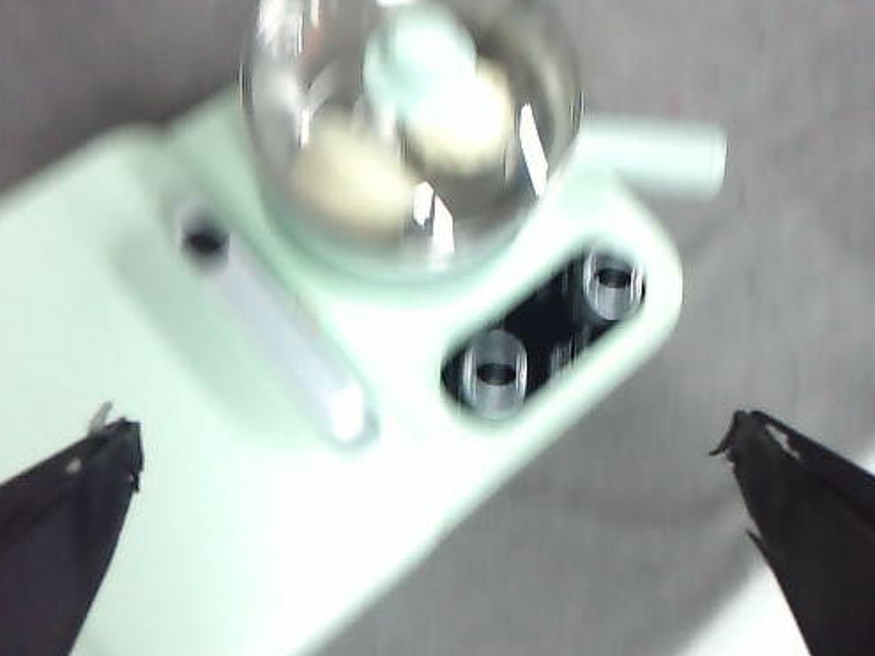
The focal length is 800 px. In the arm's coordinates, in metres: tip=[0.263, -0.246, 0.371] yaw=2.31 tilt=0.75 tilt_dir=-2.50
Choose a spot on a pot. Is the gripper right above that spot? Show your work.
Pot: at (410, 89)
Where the gripper would land: (392, 529)
Gap right in the image ≈ 0.002 m
Gap up in the image ≈ 0.166 m
Image right, in the arm's axes = (cos(yaw), sin(yaw)) = (cos(2.31), sin(2.31)) = (-0.674, 0.739)
Image up, in the arm's axes = (-sin(yaw), cos(yaw)) = (-0.739, -0.674)
Move = gap right * image right + gap up * image up = 0.002 * (-0.674, 0.739) + 0.166 * (-0.739, -0.674) = (-0.124, -0.110) m
Target = tip + move = (0.263, -0.246) + (-0.124, -0.110) = (0.139, -0.356) m
Distance to move = sqrt((-0.124)^2 + (-0.110)^2) = 0.166 m
Lined up (within 0.02 m)? 0.166 >= 0.02, so no
